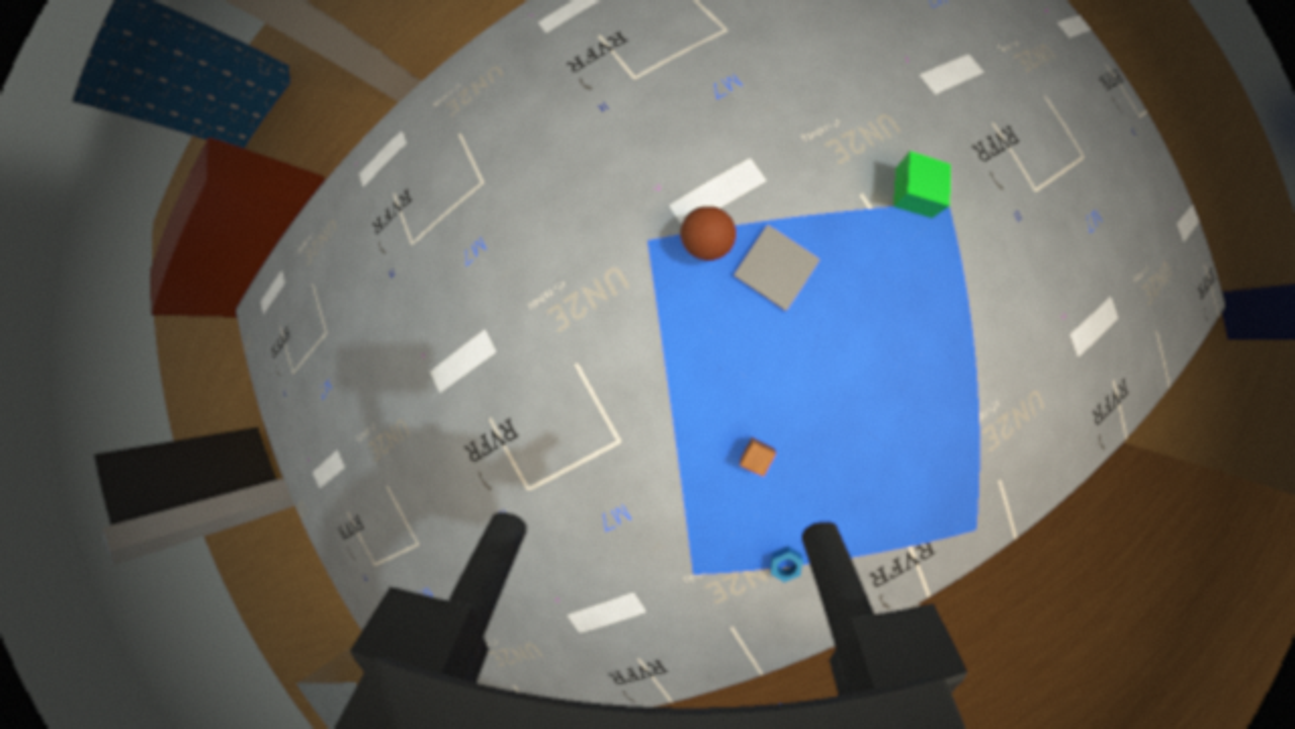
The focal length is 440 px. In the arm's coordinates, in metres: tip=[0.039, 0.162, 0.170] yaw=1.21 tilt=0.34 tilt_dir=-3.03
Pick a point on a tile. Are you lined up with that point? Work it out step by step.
Tile: at (778, 268)
Spot straight below the gripper: (715, 411)
Offset right in the image ≈ 0.047 m
Offset up in the image ≈ 0.113 m
Image right, in the arm's axes = (cos(yaw), sin(yaw)) = (cos(1.21), sin(1.21)) = (0.353, 0.936)
Image up, in the arm's axes = (-sin(yaw), cos(yaw)) = (-0.936, 0.353)
Move = offset right × image right + offset up × image up = 0.047 × (0.353, 0.936) + 0.113 × (-0.936, 0.353) = (-0.089, 0.084) m
New position = tip + move = (0.039, 0.162) + (-0.089, 0.084) = (-0.050, 0.246) m
Distance to move = √((-0.089)² + 0.084²) = 0.122 m
Lined up (within 0.02 m)? 0.122 ≥ 0.02, so no
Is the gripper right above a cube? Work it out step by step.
Cube: at (921, 185)
Spot straight below the gripper: (715, 411)
Offset right in the image ≈ 0.160 m
Offset up in the image ≈ 0.178 m
Image right, in the arm's axes = (cos(yaw), sin(yaw)) = (cos(1.21), sin(1.21)) = (0.353, 0.936)
Image up, in the arm's axes = (-sin(yaw), cos(yaw)) = (-0.936, 0.353)
Move = offset right × image right + offset up × image up = 0.160 × (0.353, 0.936) + 0.178 × (-0.936, 0.353) = (-0.110, 0.213) m
New position = tip + move = (0.039, 0.162) + (-0.110, 0.213) = (-0.071, 0.375) m
Distance to move = √((-0.110)² + 0.213²) = 0.240 m
Lined up (within 0.02 m)? 0.240 ≥ 0.02, so no
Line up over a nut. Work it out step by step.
Nut: at (790, 572)
Spot straight below the gripper: (715, 411)
Offset right in the image ≈ 0.073 m
Offset up in the image ≈ -0.136 m
Image right, in the arm's axes = (cos(yaw), sin(yaw)) = (cos(1.21), sin(1.21)) = (0.353, 0.936)
Image up, in the arm's axes = (-sin(yaw), cos(yaw)) = (-0.936, 0.353)
Move = offset right × image right + offset up × image up = 0.073 × (0.353, 0.936) + (-0.136) × (-0.936, 0.353) = (0.153, 0.020) m
New position = tip + move = (0.039, 0.162) + (0.153, 0.020) = (0.192, 0.182) m
Distance to move = √(0.153² + 0.020²) = 0.154 m
Lined up before the move (within 0.02 m)? 0.154 ≥ 0.02, so no
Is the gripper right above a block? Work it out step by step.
Block: at (757, 456)
Spot straight below the gripper: (715, 411)
Offset right in the image ≈ 0.035 m
Offset up in the image ≈ -0.031 m
Image right, in the arm's axes = (cos(yaw), sin(yaw)) = (cos(1.21), sin(1.21)) = (0.353, 0.936)
Image up, in the arm's axes = (-sin(yaw), cos(yaw)) = (-0.936, 0.353)
Move = offset right × image right + offset up × image up = 0.035 × (0.353, 0.936) + (-0.031) × (-0.936, 0.353) = (0.041, 0.022) m
New position = tip + move = (0.039, 0.162) + (0.041, 0.022) = (0.080, 0.184) m
Distance to move = √(0.041² + 0.022²) = 0.047 m
Lined up (within 0.02 m)? 0.047 ≥ 0.02, so no
